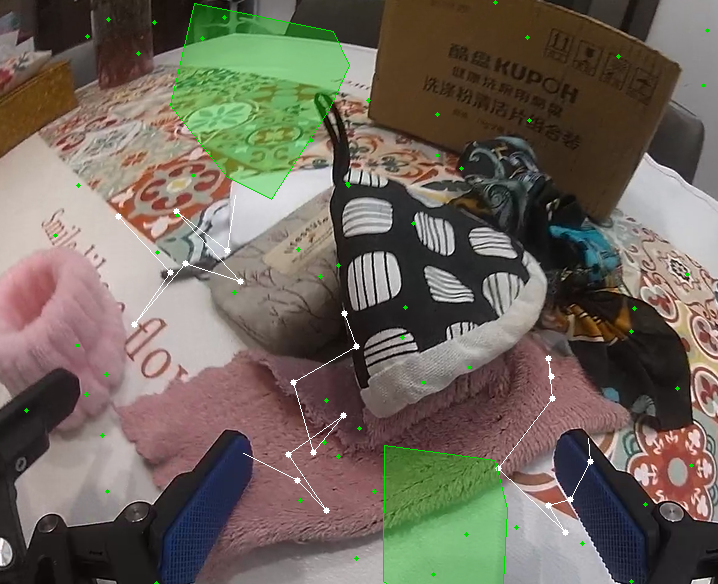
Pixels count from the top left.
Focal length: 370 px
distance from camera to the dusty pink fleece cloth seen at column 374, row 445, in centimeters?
12.2 cm
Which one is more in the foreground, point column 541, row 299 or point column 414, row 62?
point column 541, row 299
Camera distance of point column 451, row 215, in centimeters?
13.8 cm
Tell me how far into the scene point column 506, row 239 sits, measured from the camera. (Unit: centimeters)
13.3 cm
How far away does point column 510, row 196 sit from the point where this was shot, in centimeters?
17.3 cm
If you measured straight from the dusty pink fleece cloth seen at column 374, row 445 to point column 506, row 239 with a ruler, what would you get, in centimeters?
9.1 cm
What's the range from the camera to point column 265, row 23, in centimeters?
164.0 cm
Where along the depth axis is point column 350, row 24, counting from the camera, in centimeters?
67.4 cm
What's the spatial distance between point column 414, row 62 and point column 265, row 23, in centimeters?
200.0 cm
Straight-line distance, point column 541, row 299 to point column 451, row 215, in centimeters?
4.7 cm
